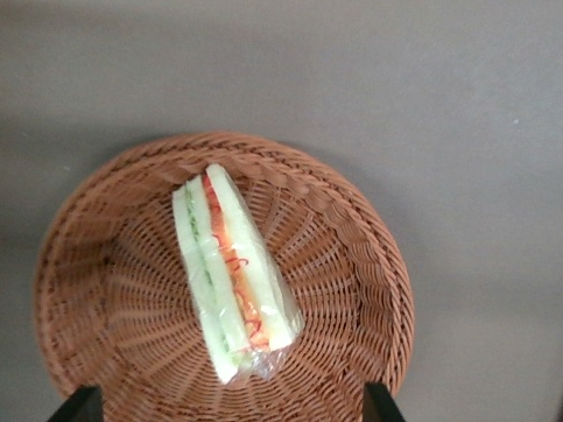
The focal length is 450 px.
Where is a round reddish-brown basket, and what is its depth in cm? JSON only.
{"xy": [97, 278], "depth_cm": 37.7}
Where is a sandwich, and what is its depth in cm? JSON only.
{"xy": [232, 273], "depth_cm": 29.1}
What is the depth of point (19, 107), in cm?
36.3
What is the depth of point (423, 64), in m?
0.354
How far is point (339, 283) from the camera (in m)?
0.377
